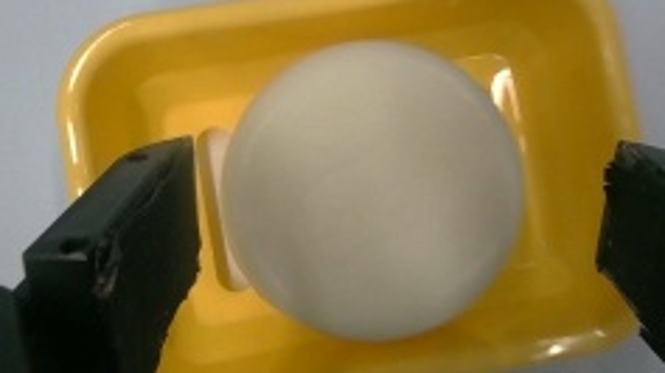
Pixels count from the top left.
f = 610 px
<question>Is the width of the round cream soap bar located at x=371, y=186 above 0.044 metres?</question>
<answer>yes</answer>
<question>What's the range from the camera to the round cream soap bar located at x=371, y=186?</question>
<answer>12.4 centimetres</answer>
